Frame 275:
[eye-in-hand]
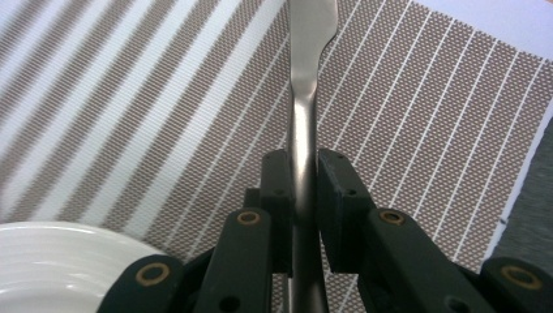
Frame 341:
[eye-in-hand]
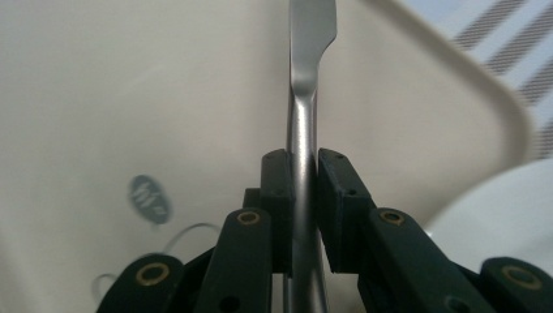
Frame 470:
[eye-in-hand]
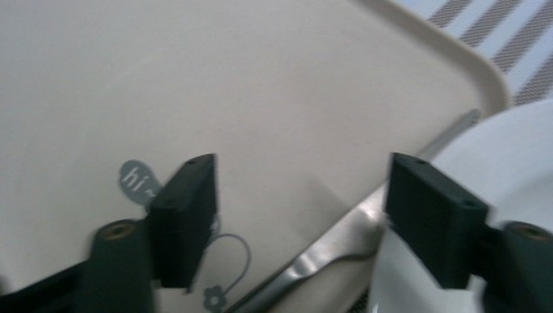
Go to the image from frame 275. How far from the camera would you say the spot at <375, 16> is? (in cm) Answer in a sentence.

The spot at <375, 16> sits 15.9cm from the camera.

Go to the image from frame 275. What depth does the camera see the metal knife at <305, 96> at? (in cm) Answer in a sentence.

The distance between the camera and the metal knife at <305, 96> comes out to 10.9cm.

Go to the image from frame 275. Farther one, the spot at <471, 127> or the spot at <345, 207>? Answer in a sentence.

Of the spot at <471, 127> and the spot at <345, 207>, the camera is farther from the spot at <471, 127>.

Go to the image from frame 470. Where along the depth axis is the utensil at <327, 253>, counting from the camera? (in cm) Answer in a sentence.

Looking through the camera, the utensil at <327, 253> is about 13.1cm away.

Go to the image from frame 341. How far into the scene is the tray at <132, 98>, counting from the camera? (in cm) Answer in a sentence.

The tray at <132, 98> is at a depth of 17.0cm.

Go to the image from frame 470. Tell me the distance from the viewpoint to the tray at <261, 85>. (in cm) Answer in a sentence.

Relative to the camera, the tray at <261, 85> sits at a depth of 16.7cm.

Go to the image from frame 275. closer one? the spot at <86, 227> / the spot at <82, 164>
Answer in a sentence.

Of the spot at <86, 227> and the spot at <82, 164>, the one in front from the camera's view is the spot at <86, 227>.

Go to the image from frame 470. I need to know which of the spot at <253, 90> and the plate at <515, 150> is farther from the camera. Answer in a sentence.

In terms of distance to the camera, between the spot at <253, 90> and the plate at <515, 150> the larger belongs to the spot at <253, 90>.

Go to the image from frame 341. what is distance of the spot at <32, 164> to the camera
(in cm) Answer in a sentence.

Seen from the camera, the spot at <32, 164> lies at a depth of 16.5cm.

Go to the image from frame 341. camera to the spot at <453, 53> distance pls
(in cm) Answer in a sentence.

The depth of the spot at <453, 53> is 15.5cm.

